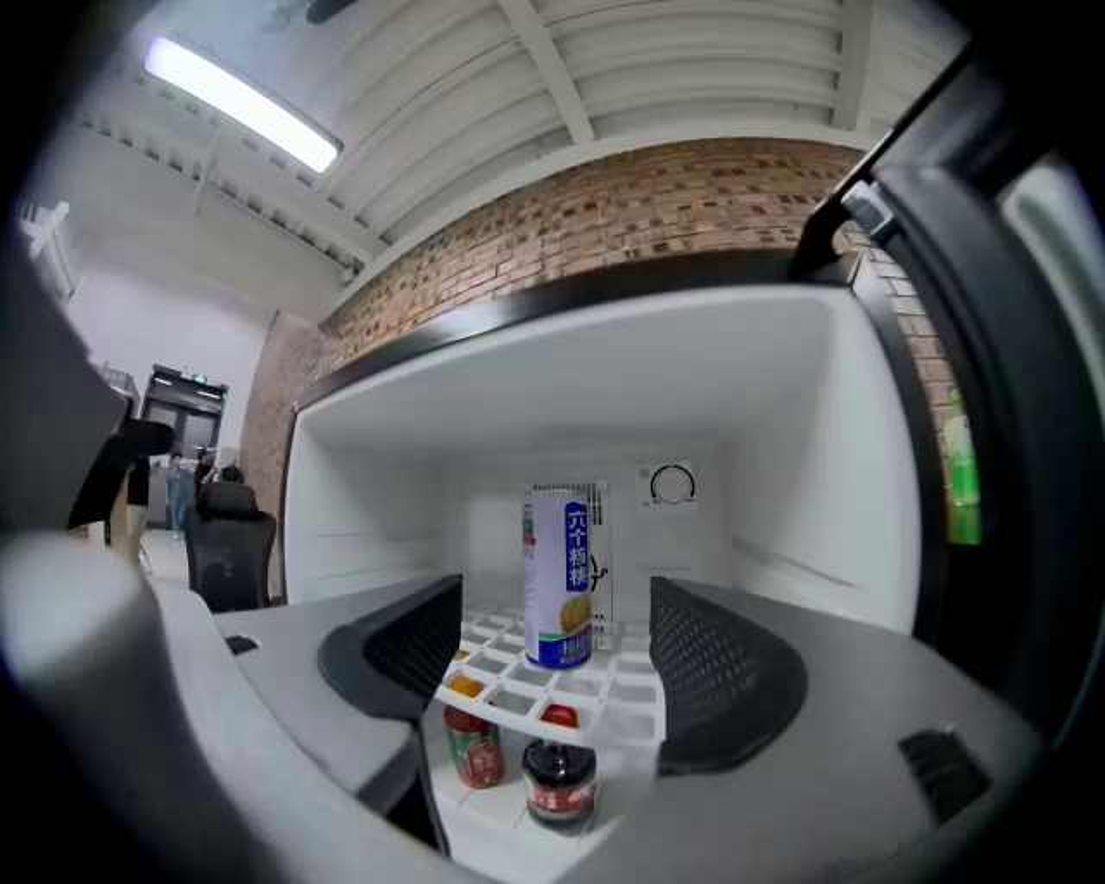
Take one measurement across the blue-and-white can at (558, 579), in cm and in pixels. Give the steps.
Actual size ≈ 4.6 cm
Opposite edges: (524, 580), (590, 579)
Apparent size = √((590 - 524)² + (580 - 579)²) = 66 px
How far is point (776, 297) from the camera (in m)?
0.071
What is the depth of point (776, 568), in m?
0.124
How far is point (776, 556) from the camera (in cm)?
12.6
